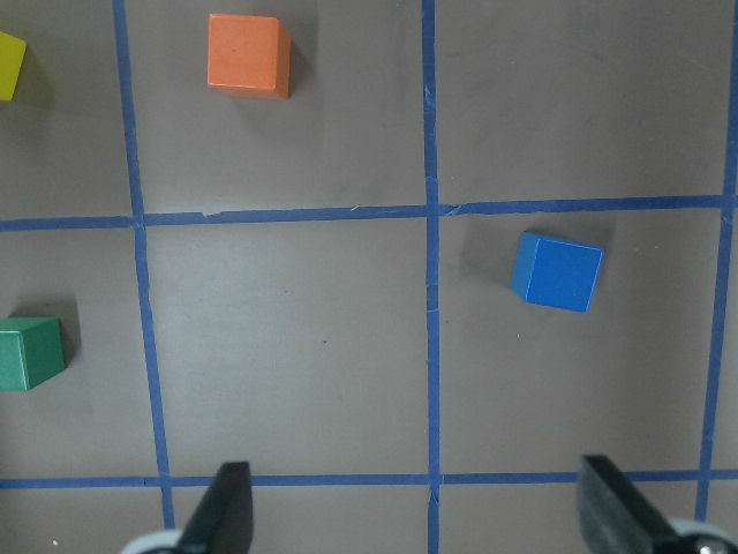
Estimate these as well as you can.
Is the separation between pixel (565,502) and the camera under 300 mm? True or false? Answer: False
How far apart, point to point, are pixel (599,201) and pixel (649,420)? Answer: 197 mm
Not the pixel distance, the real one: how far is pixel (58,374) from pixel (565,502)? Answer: Somewhere around 467 mm.
